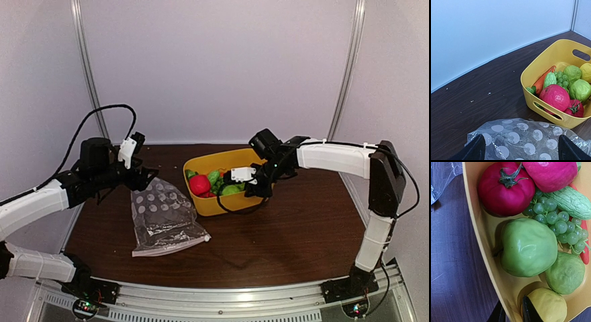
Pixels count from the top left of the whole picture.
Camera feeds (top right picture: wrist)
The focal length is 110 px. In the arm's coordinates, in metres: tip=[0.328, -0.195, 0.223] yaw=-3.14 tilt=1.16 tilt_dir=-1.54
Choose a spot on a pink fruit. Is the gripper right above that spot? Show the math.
Pink fruit: at (555, 96)
Going straight down, the gripper lands at: (525, 154)
Error right in the picture ≈ 0.070 m
Error up in the picture ≈ 0.122 m
Picture right, in the arm's axes = (cos(yaw), sin(yaw)) = (cos(-3.14), sin(-3.14)) = (-1.000, -0.002)
Picture up, in the arm's axes = (-sin(yaw), cos(yaw)) = (0.002, -1.000)
Move = error right * picture right + error up * picture up = 0.070 * (-1.000, -0.002) + 0.122 * (0.002, -1.000) = (-0.070, -0.122) m
Target = tip + move = (0.328, -0.195) + (-0.070, -0.122) = (0.258, -0.317) m
Distance to move = sqrt((-0.070)^2 + (-0.122)^2) = 0.141 m
Lined up (within 0.02 m)? 0.141 >= 0.02, so no
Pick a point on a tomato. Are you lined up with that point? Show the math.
Tomato: at (574, 108)
Going straight down, the gripper lands at: (525, 154)
Error right in the picture ≈ 0.129 m
Error up in the picture ≈ 0.108 m
Picture right, in the arm's axes = (cos(yaw), sin(yaw)) = (cos(-3.14), sin(-3.14)) = (-1.000, -0.002)
Picture up, in the arm's axes = (-sin(yaw), cos(yaw)) = (0.002, -1.000)
Move = error right * picture right + error up * picture up = 0.129 * (-1.000, -0.002) + 0.108 * (0.002, -1.000) = (-0.129, -0.108) m
Target = tip + move = (0.328, -0.195) + (-0.129, -0.108) = (0.199, -0.303) m
Distance to move = sqrt((-0.129)^2 + (-0.108)^2) = 0.168 m
Lined up (within 0.02 m)? 0.168 >= 0.02, so no
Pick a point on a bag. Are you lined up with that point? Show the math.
Bag: at (521, 131)
Going straight down, the gripper lands at: (525, 154)
Error right in the picture ≈ -0.009 m
Error up in the picture ≈ 0.051 m
Picture right, in the arm's axes = (cos(yaw), sin(yaw)) = (cos(-3.14), sin(-3.14)) = (-1.000, -0.002)
Picture up, in the arm's axes = (-sin(yaw), cos(yaw)) = (0.002, -1.000)
Move = error right * picture right + error up * picture up = -0.009 * (-1.000, -0.002) + 0.051 * (0.002, -1.000) = (0.009, -0.051) m
Target = tip + move = (0.328, -0.195) + (0.009, -0.051) = (0.337, -0.246) m
Distance to move = sqrt(0.009^2 + (-0.051)^2) = 0.052 m
Lined up (within 0.02 m)? 0.052 >= 0.02, so no
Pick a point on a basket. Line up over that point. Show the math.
Basket: at (561, 45)
Going straight down, the gripper lands at: (525, 154)
Error right in the picture ≈ 0.150 m
Error up in the picture ≈ 0.367 m
Picture right, in the arm's axes = (cos(yaw), sin(yaw)) = (cos(-3.14), sin(-3.14)) = (-1.000, -0.002)
Picture up, in the arm's axes = (-sin(yaw), cos(yaw)) = (0.002, -1.000)
Move = error right * picture right + error up * picture up = 0.150 * (-1.000, -0.002) + 0.367 * (0.002, -1.000) = (-0.149, -0.367) m
Target = tip + move = (0.328, -0.195) + (-0.149, -0.367) = (0.179, -0.562) m
Distance to move = sqrt((-0.149)^2 + (-0.367)^2) = 0.396 m
Lined up already (within 0.02 m)? 0.396 >= 0.02, so no
